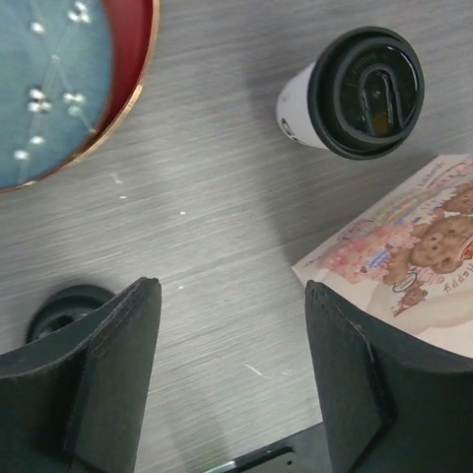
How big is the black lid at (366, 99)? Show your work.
True span ≈ 8.6 cm
Edges: (366, 28), (366, 158)
Apparent span = 158 - 28 = 130 px
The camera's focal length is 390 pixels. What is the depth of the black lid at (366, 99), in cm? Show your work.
Distance from the camera = focal length · true span / apparent span = 390 · 8.6 / 130 = 25.8 cm
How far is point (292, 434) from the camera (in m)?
0.450
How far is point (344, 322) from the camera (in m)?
0.098
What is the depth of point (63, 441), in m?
0.067
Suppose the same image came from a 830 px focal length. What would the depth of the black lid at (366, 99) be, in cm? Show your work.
Distance from the camera = focal length · true span / apparent span = 830 · 8.6 / 130 = 54.9 cm
